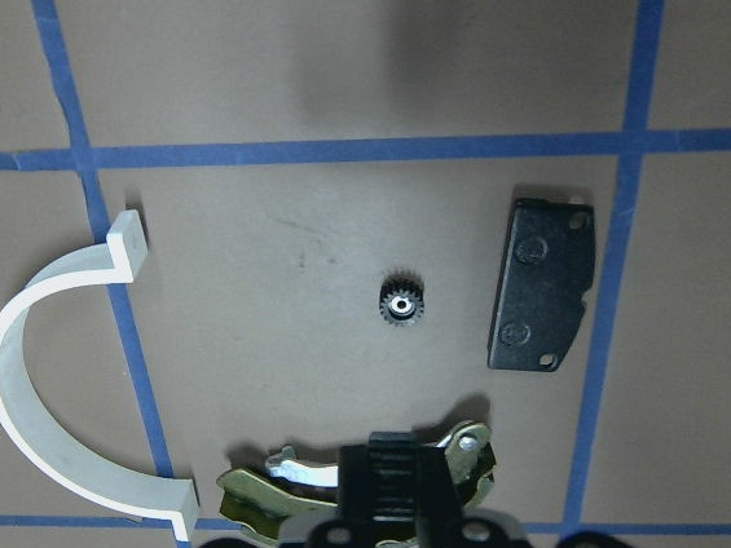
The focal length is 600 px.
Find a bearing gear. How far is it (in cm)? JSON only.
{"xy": [401, 295], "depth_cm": 28.3}
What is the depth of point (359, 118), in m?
0.26
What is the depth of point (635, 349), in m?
0.30
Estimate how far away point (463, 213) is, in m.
0.28
